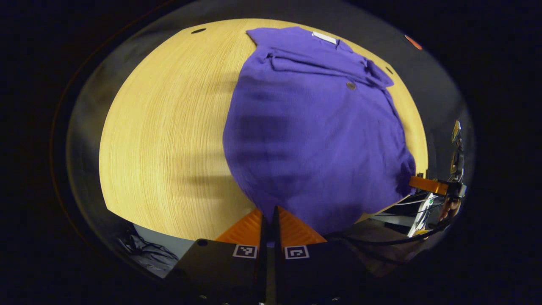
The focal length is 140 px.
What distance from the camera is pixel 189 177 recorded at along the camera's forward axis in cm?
14.7

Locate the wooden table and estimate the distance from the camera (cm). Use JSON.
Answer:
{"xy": [169, 127], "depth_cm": 14.9}

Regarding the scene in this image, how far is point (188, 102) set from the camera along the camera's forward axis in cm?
15.6

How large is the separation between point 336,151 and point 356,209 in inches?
4.08

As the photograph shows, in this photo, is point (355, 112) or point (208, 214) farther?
point (355, 112)

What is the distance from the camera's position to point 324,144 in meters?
0.164

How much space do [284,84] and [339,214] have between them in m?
0.222

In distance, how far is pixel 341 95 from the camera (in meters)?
0.179

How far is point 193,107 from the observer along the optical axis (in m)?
0.156

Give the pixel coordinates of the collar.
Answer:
[324, 38]

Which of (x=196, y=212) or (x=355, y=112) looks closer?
(x=196, y=212)

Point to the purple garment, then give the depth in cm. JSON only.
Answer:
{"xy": [313, 135], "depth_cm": 16.3}

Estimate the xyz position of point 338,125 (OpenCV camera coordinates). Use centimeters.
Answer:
(9.6, -4.8, 17.2)

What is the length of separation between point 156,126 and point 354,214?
33.1 cm

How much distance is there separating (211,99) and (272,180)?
146mm

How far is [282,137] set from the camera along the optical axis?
0.158 meters

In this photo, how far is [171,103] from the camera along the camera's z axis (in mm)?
152

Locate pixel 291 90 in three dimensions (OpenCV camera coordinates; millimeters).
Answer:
(30, -104, 169)

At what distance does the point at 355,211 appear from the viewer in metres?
0.157
